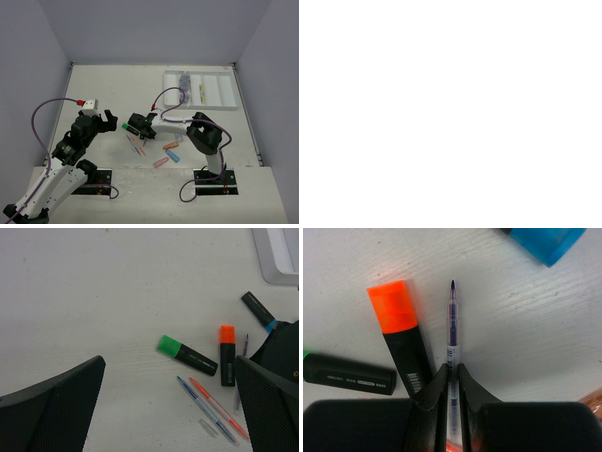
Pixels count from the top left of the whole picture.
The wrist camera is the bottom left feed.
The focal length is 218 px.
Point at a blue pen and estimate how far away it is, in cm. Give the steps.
Pixel: (206, 408)
Endpoints: (177, 377), (237, 445)
Size in the image = sqrt((237 - 177)**2 + (445 - 377)**2) = 91 px
Physical size ~ 14.5 cm
Distance = focal length * physical size / size in the image = 218 * 14.5 / 91 = 34.7 cm
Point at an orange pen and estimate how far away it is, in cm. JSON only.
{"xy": [219, 410], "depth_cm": 34.7}
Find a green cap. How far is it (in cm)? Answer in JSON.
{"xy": [169, 345], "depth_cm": 34.4}
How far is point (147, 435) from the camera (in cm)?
31.5
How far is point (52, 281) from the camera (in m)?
0.34
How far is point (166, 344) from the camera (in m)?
0.34
